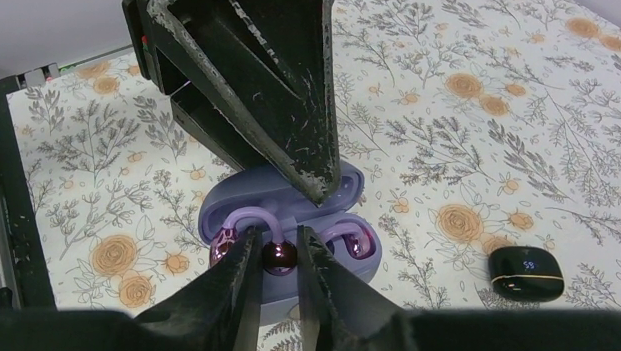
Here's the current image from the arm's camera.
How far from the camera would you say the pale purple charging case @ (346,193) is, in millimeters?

about 159 millimeters

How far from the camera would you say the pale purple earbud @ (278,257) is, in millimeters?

about 145 millimeters

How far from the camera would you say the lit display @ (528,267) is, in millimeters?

about 345 millimeters

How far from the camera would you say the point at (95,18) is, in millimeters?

about 559 millimeters

